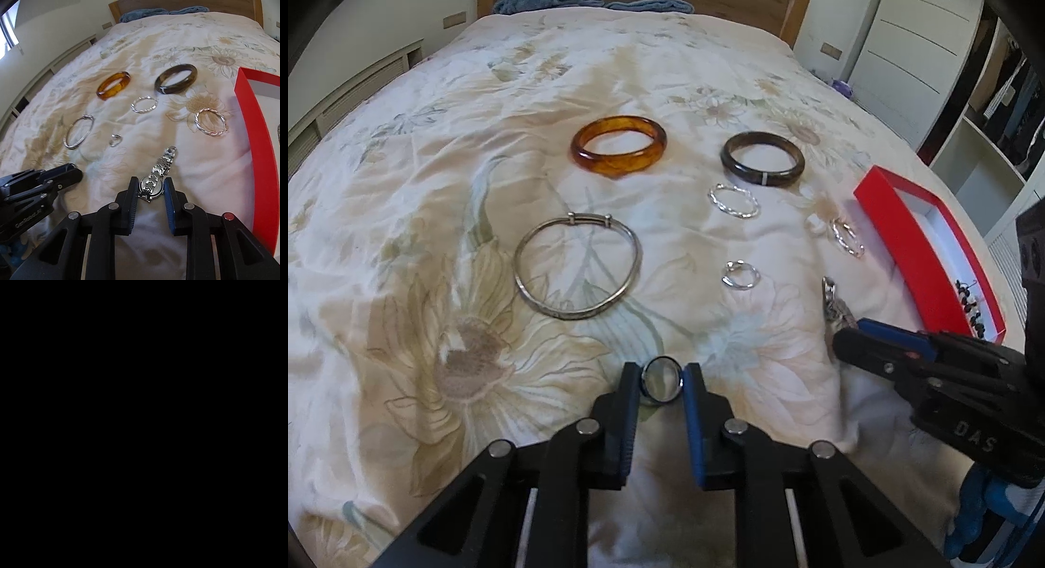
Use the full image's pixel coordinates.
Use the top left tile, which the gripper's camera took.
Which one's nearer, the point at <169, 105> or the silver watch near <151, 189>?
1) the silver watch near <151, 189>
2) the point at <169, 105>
1
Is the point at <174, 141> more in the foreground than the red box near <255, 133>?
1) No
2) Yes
1
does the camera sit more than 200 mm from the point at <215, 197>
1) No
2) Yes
1
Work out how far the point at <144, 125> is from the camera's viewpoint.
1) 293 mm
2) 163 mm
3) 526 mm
2
